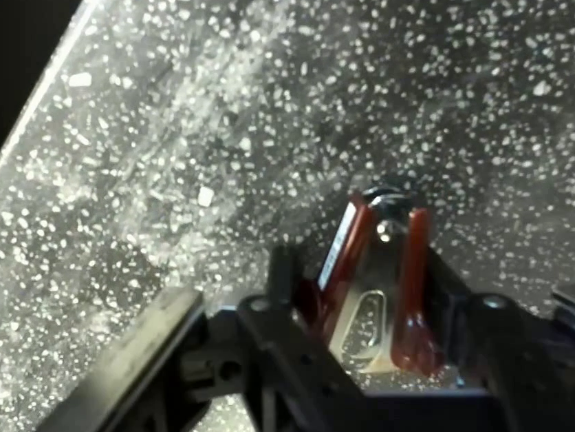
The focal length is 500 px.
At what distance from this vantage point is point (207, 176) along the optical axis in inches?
5.78

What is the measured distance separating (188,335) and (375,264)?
7.0 cm

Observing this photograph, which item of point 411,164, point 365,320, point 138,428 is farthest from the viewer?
point 411,164

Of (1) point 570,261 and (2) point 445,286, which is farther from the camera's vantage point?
(1) point 570,261

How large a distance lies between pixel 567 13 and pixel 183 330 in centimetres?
12.5

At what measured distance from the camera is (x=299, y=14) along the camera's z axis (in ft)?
0.426

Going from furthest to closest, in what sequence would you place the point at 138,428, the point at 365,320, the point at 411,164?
the point at 411,164, the point at 365,320, the point at 138,428

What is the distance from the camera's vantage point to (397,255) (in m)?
0.157

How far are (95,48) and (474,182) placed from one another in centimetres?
11.3

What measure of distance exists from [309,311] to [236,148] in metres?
0.051

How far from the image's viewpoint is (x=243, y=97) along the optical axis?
13.8cm

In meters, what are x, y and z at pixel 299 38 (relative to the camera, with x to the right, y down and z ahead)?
(0.003, -0.046, 0.132)

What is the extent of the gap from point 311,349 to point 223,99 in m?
0.072

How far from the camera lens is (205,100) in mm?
138

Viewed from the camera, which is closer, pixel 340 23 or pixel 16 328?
pixel 340 23

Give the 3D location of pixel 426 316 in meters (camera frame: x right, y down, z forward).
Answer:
(0.036, 0.026, 0.133)

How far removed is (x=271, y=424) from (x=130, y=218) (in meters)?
0.076

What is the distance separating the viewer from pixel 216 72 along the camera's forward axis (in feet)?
0.441

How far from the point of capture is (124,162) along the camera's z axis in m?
0.143

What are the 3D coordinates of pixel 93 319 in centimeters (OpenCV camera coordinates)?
(-6.5, 3.5, 16.6)

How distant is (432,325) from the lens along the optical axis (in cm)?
12.1

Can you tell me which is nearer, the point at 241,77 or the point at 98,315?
the point at 241,77

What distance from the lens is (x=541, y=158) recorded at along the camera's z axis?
15.1cm
